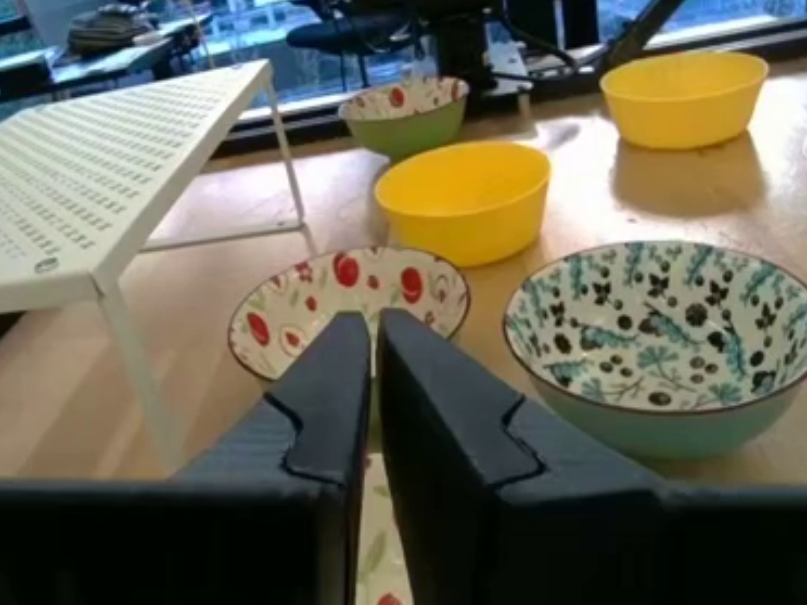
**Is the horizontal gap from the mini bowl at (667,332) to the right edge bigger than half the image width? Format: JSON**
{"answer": "no"}

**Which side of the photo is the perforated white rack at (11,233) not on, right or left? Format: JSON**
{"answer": "right"}

